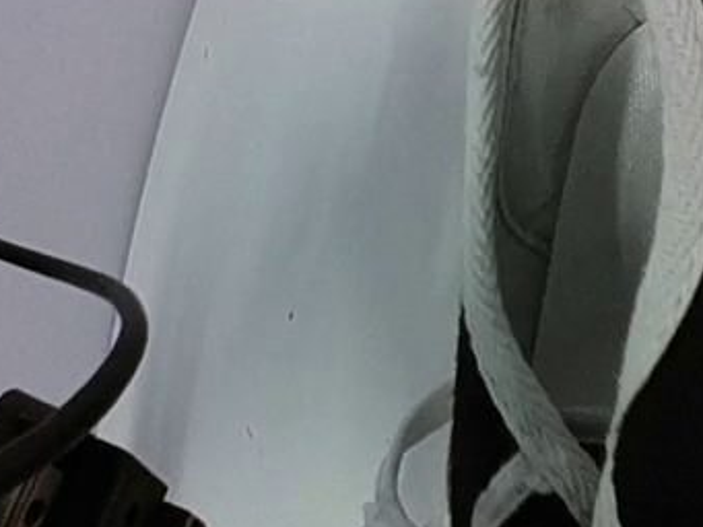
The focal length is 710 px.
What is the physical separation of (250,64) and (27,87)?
9.83 inches

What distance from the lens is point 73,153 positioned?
1.910 ft

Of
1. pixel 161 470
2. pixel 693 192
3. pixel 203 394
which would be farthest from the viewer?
pixel 161 470

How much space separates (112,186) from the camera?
60.1 centimetres

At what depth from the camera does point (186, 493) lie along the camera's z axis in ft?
1.267

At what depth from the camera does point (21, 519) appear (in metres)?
0.117

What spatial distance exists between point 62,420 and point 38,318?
1.647 feet

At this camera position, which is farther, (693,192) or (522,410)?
(522,410)

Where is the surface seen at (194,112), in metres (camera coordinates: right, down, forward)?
(-0.120, -0.114, 0.523)

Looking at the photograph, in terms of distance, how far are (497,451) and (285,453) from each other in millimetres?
203

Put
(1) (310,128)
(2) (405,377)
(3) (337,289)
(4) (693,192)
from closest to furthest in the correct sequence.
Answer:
(4) (693,192) < (2) (405,377) < (3) (337,289) < (1) (310,128)

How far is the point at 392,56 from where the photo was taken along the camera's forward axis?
0.940 feet

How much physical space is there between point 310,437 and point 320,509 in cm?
3.0

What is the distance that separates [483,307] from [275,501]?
22.1 centimetres

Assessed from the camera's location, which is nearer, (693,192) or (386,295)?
(693,192)

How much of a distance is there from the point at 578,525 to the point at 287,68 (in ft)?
1.085

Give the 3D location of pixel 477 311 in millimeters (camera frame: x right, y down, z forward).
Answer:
(19, 7, 104)

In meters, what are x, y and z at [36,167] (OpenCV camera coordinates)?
(-0.272, -0.081, 0.568)

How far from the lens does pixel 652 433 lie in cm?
7.4

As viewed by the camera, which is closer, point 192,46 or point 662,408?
point 662,408

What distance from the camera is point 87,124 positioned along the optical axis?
58.8 centimetres

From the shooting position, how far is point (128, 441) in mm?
507

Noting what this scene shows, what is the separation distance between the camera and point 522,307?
0.121 metres
